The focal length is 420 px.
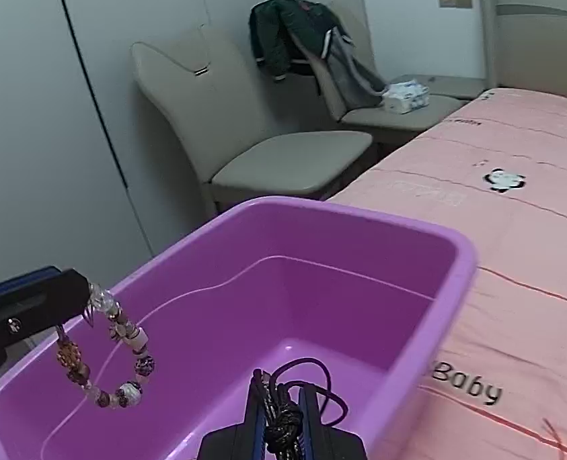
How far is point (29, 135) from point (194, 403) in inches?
38.20

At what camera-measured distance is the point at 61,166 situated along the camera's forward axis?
1077 mm

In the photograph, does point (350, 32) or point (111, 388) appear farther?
point (350, 32)

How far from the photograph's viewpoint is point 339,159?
110.1 cm

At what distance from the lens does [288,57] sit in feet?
4.743

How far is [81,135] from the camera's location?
1.102 metres

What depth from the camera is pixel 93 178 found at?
1.160 meters

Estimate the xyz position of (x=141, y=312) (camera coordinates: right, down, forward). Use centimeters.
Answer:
(-12.7, 7.1, 34.8)

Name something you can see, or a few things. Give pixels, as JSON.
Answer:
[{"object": "purple tub", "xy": [452, 263]}, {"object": "beaded bracelet", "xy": [116, 350]}, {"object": "black braided cord", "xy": [286, 431]}]

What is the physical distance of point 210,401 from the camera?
0.417 metres

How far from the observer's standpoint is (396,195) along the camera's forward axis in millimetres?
789

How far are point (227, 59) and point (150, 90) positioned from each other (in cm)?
34.3

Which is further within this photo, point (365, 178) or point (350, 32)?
point (350, 32)

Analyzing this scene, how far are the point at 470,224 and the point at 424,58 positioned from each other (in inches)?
61.44

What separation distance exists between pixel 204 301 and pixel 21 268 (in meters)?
0.938

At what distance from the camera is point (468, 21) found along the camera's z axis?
5.360ft

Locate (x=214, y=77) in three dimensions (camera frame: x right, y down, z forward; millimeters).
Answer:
(-212, -491, 1240)
